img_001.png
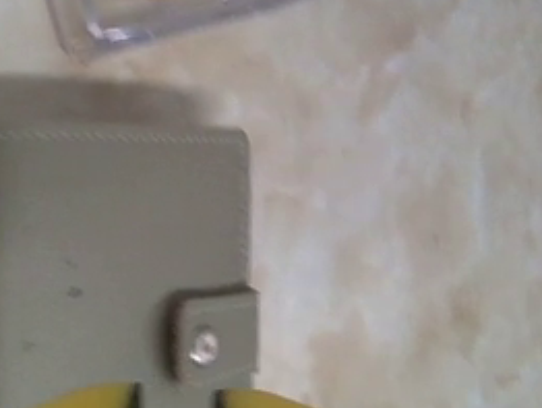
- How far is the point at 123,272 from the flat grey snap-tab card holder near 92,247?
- 0.010 metres
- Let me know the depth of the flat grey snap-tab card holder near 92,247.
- 0.179 metres
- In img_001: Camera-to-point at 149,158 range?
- 0.189 metres
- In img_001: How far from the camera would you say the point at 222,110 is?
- 0.233 metres
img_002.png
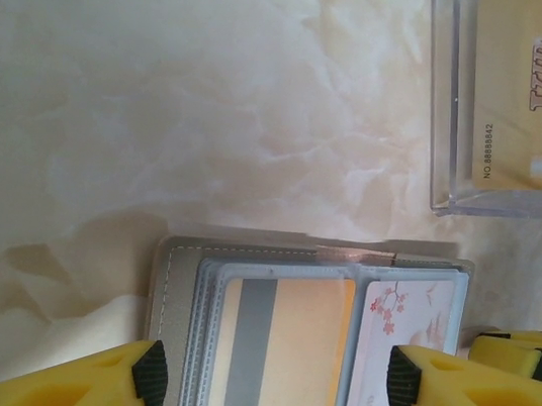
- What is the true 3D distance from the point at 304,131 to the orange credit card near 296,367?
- 0.083 metres
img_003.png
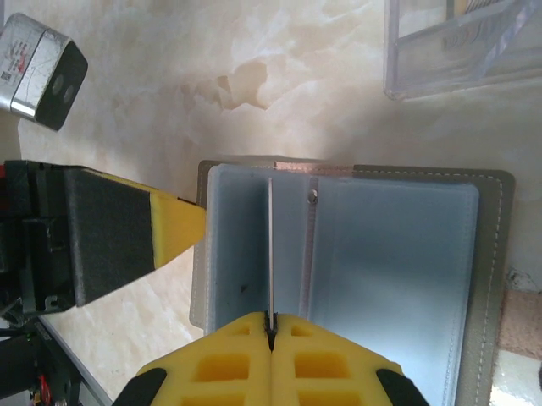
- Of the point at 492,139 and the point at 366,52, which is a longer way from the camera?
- the point at 366,52
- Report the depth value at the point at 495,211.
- 0.113 metres
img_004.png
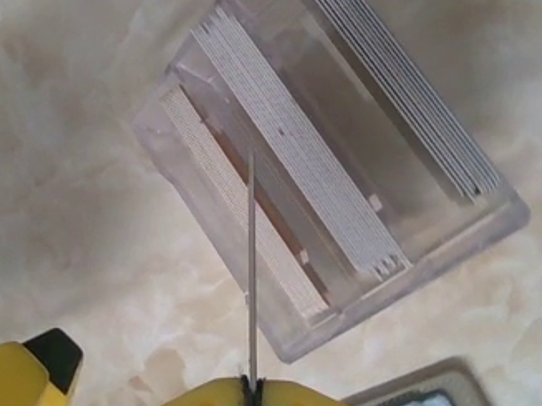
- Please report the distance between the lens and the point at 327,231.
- 0.184 metres
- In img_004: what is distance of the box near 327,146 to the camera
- 0.174 metres
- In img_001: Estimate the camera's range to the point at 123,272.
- 0.185 metres
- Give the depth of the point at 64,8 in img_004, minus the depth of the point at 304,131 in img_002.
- 0.163 metres
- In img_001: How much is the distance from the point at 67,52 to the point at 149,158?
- 0.033 metres
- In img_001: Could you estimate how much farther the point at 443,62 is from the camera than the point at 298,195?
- 0.069 metres
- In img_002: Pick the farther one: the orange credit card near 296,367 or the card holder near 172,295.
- the orange credit card
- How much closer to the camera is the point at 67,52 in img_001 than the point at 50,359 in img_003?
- 0.177 metres
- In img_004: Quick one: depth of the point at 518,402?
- 0.230 metres
